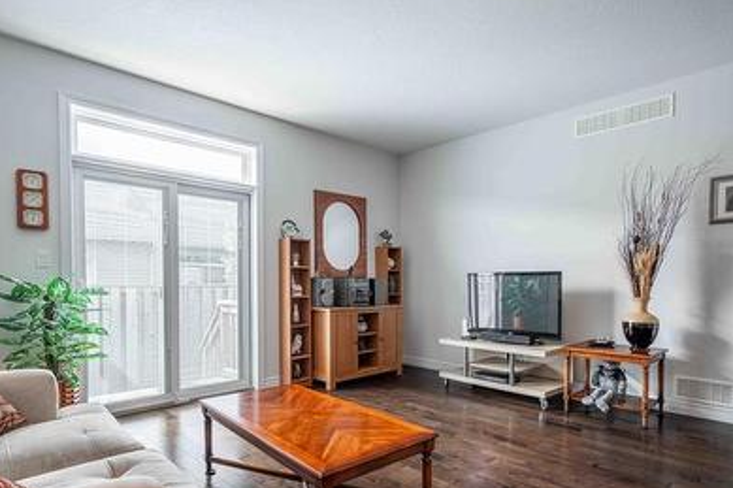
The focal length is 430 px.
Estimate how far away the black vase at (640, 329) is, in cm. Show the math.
Opposite edges: (640, 298), (640, 352)
Actual span: about 38.1 cm
Span in the image = 352 - 298 = 54 px
Depth = focal length * actual span / span in the image = 430 * 38.1 / 54 = 303.4 cm
